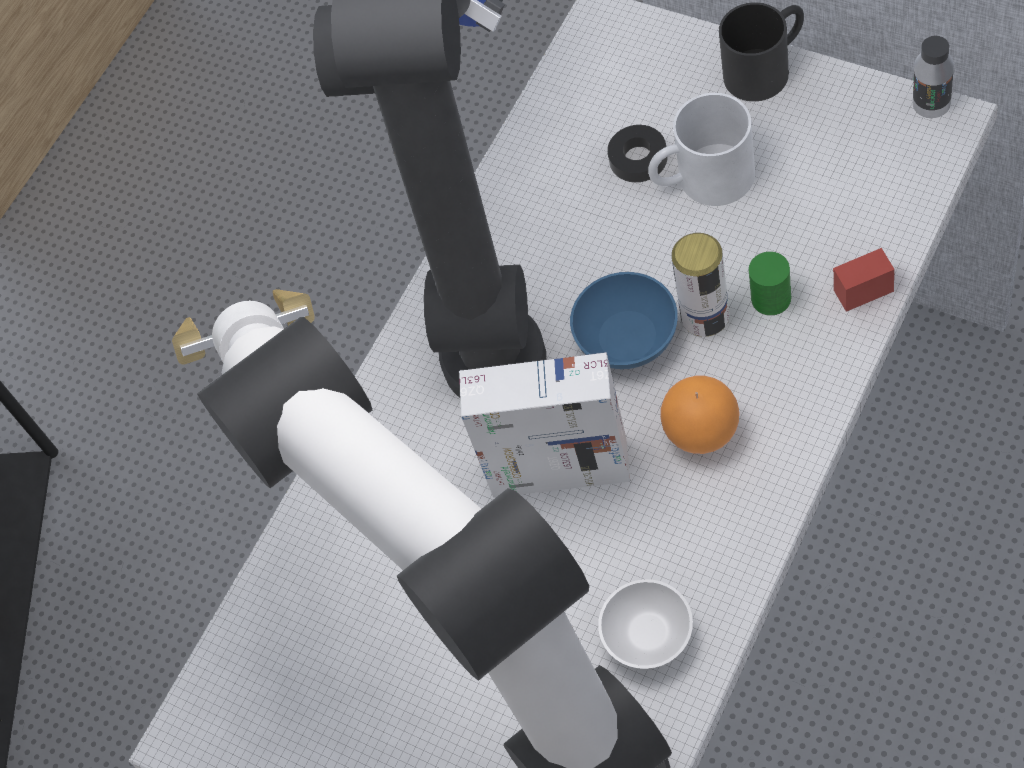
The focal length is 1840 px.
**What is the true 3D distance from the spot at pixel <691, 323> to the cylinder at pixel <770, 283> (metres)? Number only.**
0.10

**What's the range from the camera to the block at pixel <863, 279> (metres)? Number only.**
1.96

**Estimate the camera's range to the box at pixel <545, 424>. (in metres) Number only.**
1.82

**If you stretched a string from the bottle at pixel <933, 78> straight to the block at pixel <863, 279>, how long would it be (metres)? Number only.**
0.26

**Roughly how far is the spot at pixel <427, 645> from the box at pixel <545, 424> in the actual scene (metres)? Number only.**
0.27

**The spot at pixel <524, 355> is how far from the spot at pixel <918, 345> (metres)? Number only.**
1.01

